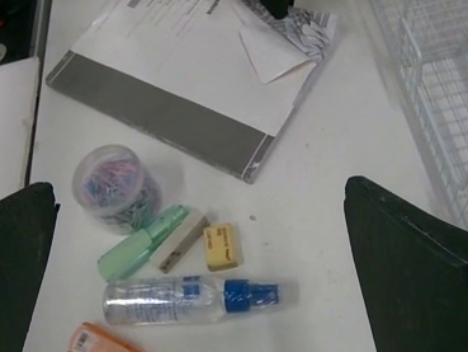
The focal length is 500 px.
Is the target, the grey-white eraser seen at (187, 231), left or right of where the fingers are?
left
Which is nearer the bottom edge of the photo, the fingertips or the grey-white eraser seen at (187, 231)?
the grey-white eraser seen at (187, 231)
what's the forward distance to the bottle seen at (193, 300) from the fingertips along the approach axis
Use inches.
2.0
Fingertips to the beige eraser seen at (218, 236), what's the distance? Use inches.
9.9
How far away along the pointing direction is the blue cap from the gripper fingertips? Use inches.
2.1
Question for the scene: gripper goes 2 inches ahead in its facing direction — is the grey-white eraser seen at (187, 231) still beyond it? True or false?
true
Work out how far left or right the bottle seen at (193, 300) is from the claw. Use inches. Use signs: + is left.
0.4
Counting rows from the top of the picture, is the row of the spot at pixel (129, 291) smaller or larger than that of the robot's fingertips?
larger
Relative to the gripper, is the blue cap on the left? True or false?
false
